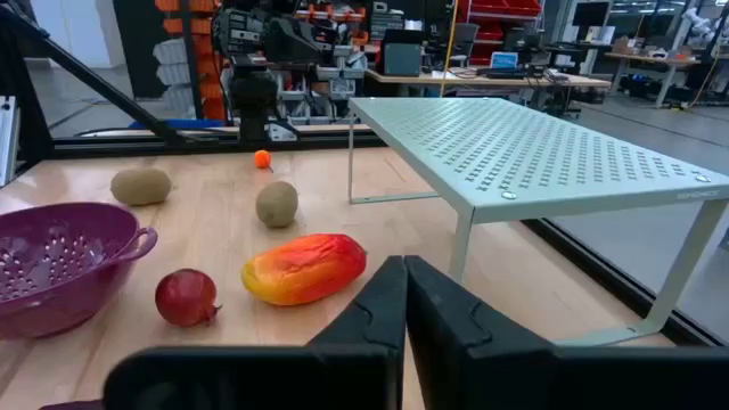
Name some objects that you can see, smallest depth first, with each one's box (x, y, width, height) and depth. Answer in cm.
- metal shelf rack: [349, 98, 380, 247]; 29.7 cm
- red yellow mango: [241, 233, 126, 72]; 34.1 cm
- purple colander: [0, 203, 157, 136]; 34.2 cm
- brown kiwi: [256, 181, 42, 47]; 46.5 cm
- wooden desk: [0, 148, 638, 262]; 48.7 cm
- brown kiwi: [110, 167, 62, 39]; 50.0 cm
- wooden desk: [367, 69, 244, 19]; 240.5 cm
- red storage bin: [199, 79, 23, 20]; 261.5 cm
- red storage bin: [476, 23, 27, 18]; 498.2 cm
- wooden desk: [605, 52, 96, 56]; 498.3 cm

